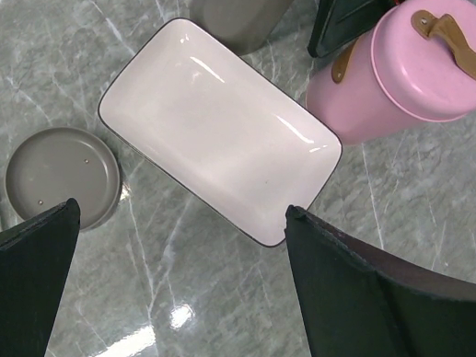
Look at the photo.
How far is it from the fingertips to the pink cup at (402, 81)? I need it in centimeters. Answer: 23.2 cm.
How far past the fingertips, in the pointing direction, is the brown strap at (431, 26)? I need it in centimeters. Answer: 18.5 cm.
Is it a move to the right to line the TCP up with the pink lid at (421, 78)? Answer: Yes.
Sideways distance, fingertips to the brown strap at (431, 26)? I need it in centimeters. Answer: Right by 18.8 cm.
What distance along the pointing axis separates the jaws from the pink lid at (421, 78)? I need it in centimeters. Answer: 15.2 cm.
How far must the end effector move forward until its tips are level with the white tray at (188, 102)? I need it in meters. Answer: 0.237 m.
